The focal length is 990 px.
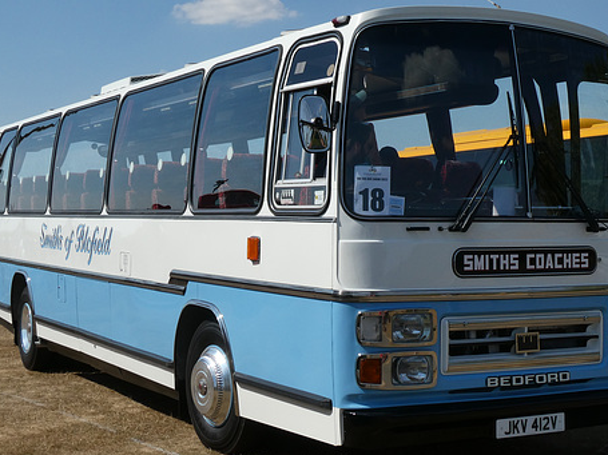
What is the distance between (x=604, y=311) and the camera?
645 cm

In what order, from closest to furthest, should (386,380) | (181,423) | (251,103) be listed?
1. (386,380)
2. (251,103)
3. (181,423)

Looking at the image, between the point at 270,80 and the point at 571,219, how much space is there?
2264mm

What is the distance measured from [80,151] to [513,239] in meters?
6.05

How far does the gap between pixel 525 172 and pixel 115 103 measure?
5166mm

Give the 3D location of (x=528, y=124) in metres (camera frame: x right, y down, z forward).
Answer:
(1.45, -0.67, 6.37)

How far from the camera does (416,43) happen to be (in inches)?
240

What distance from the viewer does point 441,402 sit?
5.84 m

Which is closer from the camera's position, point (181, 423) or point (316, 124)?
point (316, 124)

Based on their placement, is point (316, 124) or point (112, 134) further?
point (112, 134)

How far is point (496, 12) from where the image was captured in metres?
6.41

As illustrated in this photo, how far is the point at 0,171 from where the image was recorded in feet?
46.2

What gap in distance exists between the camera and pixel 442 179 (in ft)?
19.7

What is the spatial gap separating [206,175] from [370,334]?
2546mm

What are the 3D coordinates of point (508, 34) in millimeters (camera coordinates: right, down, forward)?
(1333, -1263, 6416)

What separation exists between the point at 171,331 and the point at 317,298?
8.15 feet

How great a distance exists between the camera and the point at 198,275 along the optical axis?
7699 mm

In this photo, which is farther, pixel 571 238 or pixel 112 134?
pixel 112 134

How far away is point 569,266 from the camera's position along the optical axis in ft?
20.7

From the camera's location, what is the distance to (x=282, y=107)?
6698 mm

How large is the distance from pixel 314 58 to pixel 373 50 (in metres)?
0.53

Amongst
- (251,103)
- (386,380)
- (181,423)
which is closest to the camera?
(386,380)

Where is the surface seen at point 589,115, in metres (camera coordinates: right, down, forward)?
(1.97, -0.77, 6.76)
